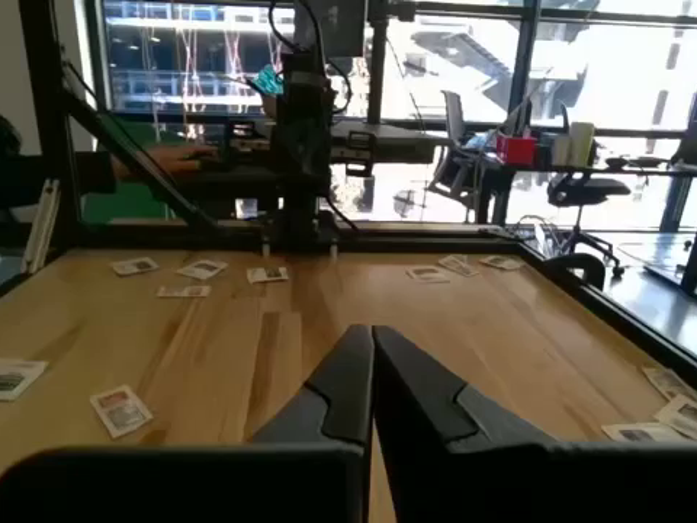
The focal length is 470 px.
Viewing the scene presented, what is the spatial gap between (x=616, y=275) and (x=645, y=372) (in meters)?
3.164

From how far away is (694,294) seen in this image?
292.8 centimetres

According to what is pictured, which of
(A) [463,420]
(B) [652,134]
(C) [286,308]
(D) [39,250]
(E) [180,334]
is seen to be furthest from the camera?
(B) [652,134]

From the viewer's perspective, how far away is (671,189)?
393.7 cm

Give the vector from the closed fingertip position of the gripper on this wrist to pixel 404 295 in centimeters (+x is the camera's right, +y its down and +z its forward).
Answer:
(6.5, 2.5, 49.8)

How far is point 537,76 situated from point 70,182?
355.1 centimetres

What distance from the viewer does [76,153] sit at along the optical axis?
691 mm

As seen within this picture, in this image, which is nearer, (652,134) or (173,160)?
(173,160)

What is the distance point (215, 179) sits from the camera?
1.007 meters

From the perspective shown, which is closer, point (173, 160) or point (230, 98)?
point (173, 160)

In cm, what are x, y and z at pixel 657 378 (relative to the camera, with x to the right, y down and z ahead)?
(29.0, 11.0, 44.8)

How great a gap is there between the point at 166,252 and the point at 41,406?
1.248ft

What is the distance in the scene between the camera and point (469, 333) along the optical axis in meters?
0.516

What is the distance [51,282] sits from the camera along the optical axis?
23.00 inches

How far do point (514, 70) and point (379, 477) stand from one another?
145.37 inches

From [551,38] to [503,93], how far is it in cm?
49.4

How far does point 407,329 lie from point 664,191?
430.3 cm

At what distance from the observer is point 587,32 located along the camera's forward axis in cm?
342.5

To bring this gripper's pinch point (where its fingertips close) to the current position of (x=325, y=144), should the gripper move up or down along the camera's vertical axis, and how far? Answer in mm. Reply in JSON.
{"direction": "up", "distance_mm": 161}

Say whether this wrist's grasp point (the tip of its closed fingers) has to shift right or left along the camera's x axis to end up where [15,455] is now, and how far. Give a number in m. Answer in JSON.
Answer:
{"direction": "left", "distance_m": 0.234}

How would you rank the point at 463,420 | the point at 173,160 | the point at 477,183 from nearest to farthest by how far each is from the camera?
the point at 463,420 < the point at 173,160 < the point at 477,183

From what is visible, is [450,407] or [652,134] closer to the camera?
[450,407]

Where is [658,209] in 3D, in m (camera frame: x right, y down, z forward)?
(2.579, -0.428, 3.974)

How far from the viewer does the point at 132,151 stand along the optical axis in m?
0.698

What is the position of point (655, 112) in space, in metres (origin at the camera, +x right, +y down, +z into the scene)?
(2.343, -1.137, 3.644)

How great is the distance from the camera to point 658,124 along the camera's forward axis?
144.53 inches

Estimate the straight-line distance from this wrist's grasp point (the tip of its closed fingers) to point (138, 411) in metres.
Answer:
0.318
